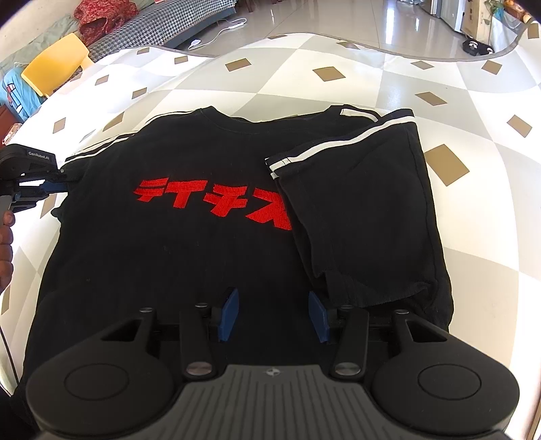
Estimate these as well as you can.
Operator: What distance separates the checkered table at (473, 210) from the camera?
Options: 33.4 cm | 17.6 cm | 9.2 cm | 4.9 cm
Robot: 17.6 cm
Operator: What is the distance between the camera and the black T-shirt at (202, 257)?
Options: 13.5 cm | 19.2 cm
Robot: 19.2 cm
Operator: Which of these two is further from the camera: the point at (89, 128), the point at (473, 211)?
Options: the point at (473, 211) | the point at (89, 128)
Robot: the point at (89, 128)
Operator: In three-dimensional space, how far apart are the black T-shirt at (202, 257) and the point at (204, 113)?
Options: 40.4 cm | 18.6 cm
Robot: 18.6 cm
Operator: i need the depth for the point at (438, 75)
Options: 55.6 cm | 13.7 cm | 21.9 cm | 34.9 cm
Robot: 34.9 cm
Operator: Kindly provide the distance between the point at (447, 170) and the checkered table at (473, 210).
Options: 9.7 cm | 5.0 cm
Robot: 5.0 cm
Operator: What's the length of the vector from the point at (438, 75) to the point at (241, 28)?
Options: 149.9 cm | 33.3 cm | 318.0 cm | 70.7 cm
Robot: 149.9 cm
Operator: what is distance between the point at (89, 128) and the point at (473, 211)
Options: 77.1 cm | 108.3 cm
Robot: 77.1 cm
